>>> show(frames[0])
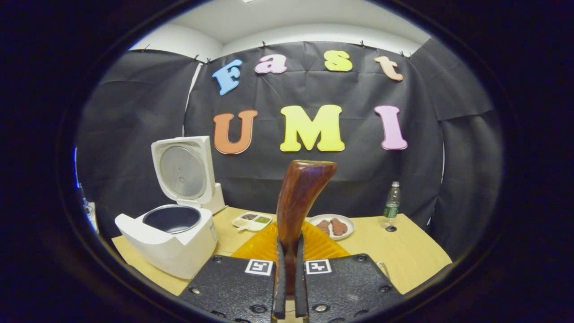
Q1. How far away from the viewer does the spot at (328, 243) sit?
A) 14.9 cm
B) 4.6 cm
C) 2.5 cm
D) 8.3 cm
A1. D)

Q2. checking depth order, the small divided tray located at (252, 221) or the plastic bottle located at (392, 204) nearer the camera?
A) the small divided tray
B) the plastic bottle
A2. B)

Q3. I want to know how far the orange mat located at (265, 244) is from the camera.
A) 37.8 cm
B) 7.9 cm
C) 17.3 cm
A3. B)

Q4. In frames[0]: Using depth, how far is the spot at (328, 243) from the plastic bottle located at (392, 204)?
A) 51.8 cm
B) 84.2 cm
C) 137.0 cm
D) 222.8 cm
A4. A)

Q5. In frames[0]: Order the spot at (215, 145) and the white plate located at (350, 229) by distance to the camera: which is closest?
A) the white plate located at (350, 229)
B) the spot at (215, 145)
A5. A)

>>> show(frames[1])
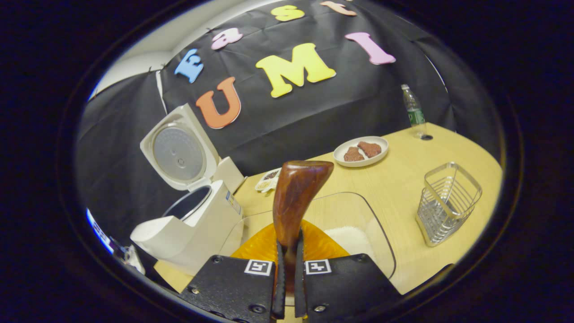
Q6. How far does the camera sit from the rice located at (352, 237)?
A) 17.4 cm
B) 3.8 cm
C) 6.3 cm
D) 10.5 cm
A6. A)

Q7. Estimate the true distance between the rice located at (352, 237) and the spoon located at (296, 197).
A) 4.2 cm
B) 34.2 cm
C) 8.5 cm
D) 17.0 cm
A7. D)

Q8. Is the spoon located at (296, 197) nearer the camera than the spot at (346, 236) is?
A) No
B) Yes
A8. B)

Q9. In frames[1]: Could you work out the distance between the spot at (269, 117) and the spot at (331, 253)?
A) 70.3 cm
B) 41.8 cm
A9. A)

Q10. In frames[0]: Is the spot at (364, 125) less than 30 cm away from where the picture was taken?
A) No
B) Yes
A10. A)

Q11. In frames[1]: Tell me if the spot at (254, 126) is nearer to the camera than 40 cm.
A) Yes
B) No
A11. B)

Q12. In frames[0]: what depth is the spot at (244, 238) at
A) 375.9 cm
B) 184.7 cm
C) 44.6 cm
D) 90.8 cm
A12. C)

